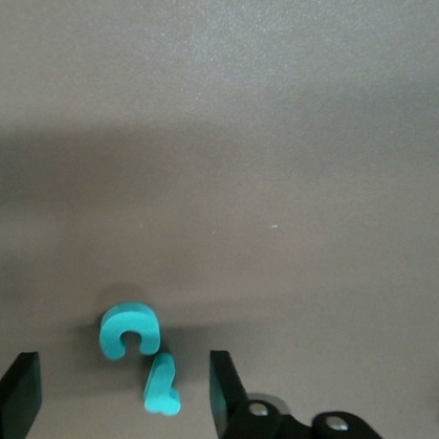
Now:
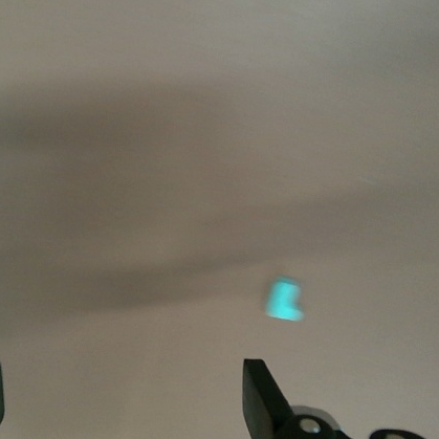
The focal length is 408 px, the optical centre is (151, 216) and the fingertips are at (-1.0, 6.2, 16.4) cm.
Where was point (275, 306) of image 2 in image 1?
[154, 395]
